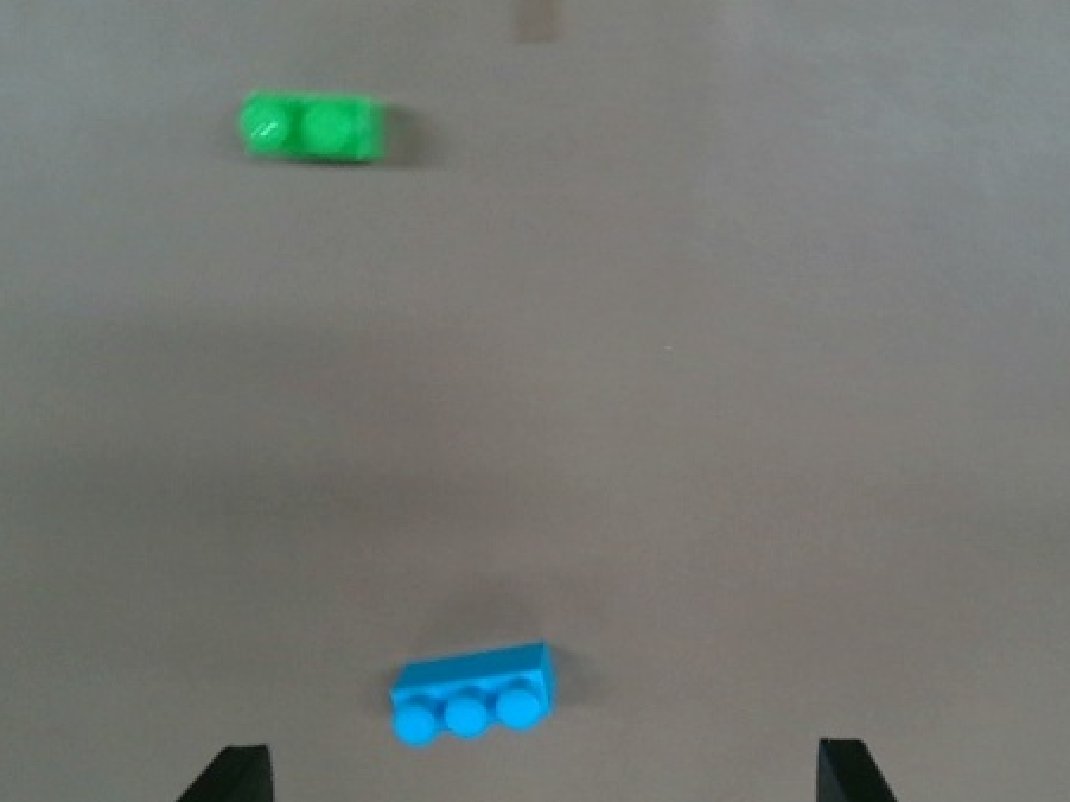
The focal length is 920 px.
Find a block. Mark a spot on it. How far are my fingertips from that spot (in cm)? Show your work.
Where the fingertips would meet: at (549, 758), depth ≈ 16.4 cm
Block: at (461, 696), depth ≈ 55.3 cm
Forward = object depth − fingertip depth = 55.3 − 16.4 = 38.9 cm
Right of the fingertips ≈ -7.8 cm
Down from the fingertips ≈ 11.0 cm
Distance = √(forward² + right² + down²) = √(38.9² + (-7.8)² + 11.0²) = 41.2 cm
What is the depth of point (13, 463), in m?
0.568
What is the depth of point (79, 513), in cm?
57.6
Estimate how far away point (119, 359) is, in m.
0.553
